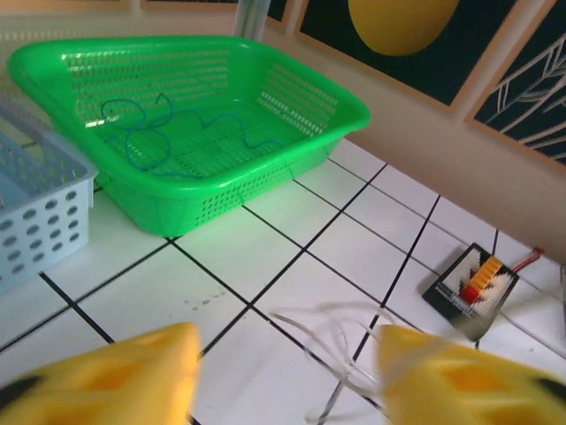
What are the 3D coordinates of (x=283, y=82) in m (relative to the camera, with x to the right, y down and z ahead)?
(0.003, -0.209, 0.556)

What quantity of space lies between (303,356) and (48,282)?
0.704ft

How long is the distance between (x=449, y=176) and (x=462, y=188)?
0.030 metres

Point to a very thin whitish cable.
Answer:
(340, 340)

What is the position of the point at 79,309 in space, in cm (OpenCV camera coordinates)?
(-15.5, 7.3, 26.6)

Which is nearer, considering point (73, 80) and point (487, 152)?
point (73, 80)

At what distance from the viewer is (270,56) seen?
0.552m

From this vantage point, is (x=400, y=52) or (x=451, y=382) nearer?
(x=451, y=382)

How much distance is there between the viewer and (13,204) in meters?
0.314

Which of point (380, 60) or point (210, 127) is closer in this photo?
point (210, 127)

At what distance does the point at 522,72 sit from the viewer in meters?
0.507

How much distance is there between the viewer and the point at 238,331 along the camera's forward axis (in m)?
0.292

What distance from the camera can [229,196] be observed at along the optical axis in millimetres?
344

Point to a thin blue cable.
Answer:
(130,151)

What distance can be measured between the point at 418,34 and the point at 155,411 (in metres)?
0.640

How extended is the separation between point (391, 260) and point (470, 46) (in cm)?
36.6

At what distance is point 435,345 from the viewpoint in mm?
78

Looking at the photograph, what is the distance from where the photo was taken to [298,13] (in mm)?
648

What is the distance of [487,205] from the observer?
0.600 metres
